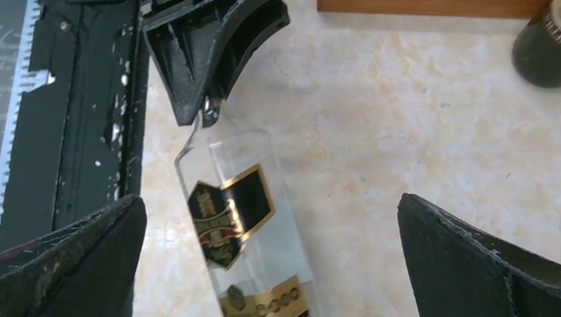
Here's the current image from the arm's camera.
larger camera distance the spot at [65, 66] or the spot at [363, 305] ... The spot at [65, 66].
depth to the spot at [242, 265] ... 11.9 in.
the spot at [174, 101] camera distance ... 13.2 in.
